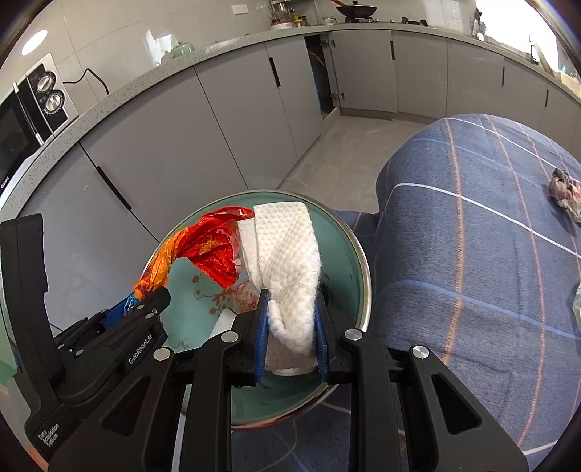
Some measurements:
1. Need the closer of the white paper towel @ (x=287, y=254) and the surface at (x=435, y=91) to the camera. Tell me briefly.
The white paper towel @ (x=287, y=254) is closer to the camera.
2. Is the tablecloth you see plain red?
No, it's blue with striped lines.
3. Tell me which of the surface at (x=440, y=113) and the surface at (x=357, y=205) sits nearer to the lens. Tell me briefly.
Looks like the surface at (x=357, y=205).
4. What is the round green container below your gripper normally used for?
Holding rubbish.
5. What's the distance to the surface at (x=444, y=290) from the camera position? [inches] Tell me briefly.
About 4.2 in from the camera.
6. how far away is the surface at (x=346, y=317) from the camera in this shot
[inches] Tell me briefly.
It's 3.5 in away.
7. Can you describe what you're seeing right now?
A black gripper holds a crumpled white tissue over a round green bin with rubbish in it, beside a table with a blue striped cloth in a kitchen with grey cabinets.
